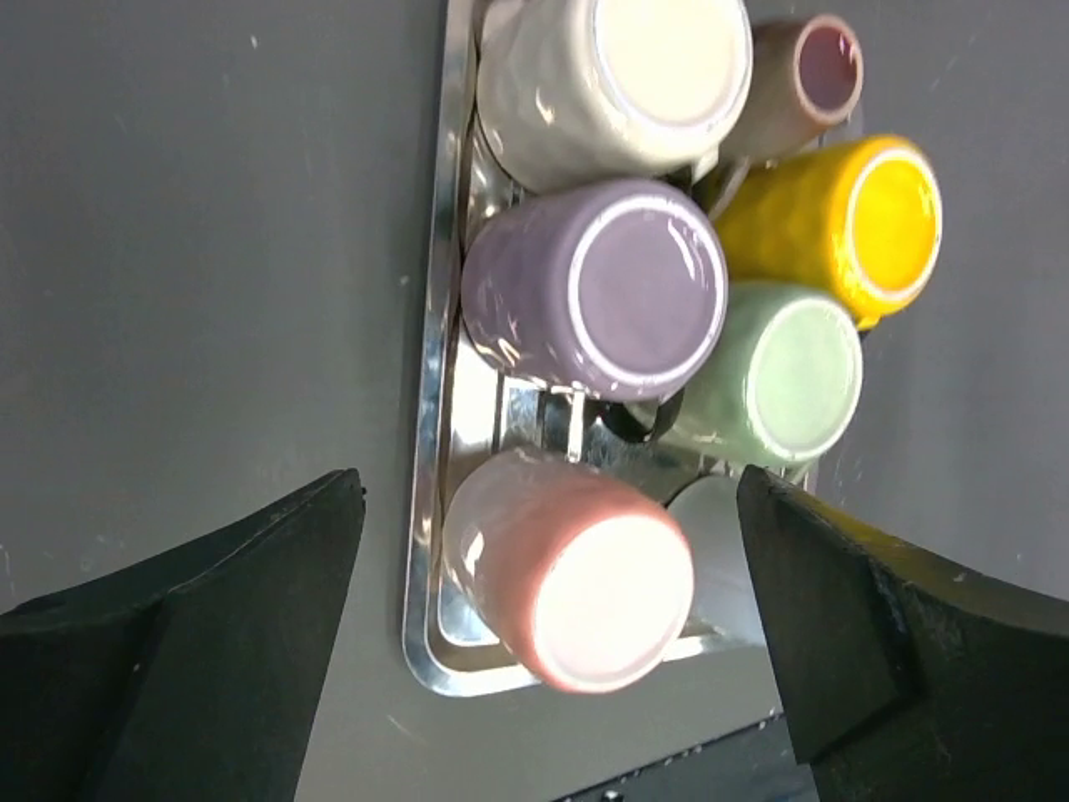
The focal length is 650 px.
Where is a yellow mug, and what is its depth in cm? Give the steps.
Location: (841, 221)
Endpoints: (811, 152), (861, 327)
Span in pixels = √((861 - 811)² + (327 - 152)²) = 182 px
Actual span ≈ 8.6 cm
Distance = focal length × actual span / span in pixels = 650 × 8.6 / 182 = 30.7 cm
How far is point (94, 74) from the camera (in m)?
0.229
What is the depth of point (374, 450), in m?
0.292
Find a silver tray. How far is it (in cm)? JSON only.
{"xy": [476, 413], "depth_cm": 31.1}
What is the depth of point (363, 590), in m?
0.297
